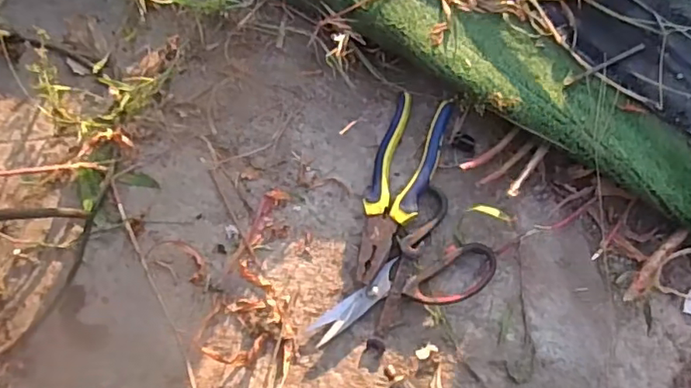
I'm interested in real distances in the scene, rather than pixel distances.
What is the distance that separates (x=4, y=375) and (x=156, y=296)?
17.7 cm

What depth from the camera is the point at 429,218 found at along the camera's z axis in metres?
0.56

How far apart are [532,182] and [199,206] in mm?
340

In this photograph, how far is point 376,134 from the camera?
22.68 inches

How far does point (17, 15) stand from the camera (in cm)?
64.7

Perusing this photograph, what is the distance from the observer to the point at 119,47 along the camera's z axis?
62.2cm

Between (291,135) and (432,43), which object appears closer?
(432,43)

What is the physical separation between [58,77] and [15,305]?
9.22 inches

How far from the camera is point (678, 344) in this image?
0.53 metres

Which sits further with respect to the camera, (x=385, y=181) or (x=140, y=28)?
(x=140, y=28)

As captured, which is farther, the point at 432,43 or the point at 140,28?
the point at 140,28

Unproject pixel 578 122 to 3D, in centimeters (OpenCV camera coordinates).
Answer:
(22.4, -6.9, 51.8)

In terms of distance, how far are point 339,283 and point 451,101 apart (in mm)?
214

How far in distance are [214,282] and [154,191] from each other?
113mm

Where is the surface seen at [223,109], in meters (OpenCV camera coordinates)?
(-0.125, -0.089, 0.602)

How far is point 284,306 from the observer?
0.57 metres

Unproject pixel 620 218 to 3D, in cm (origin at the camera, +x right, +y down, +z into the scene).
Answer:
(27.6, 2.5, 54.1)

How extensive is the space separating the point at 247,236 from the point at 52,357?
0.22 m

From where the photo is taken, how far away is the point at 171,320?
55.4 centimetres

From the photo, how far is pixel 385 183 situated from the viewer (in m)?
0.56

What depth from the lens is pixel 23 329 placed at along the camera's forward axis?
23.45 inches
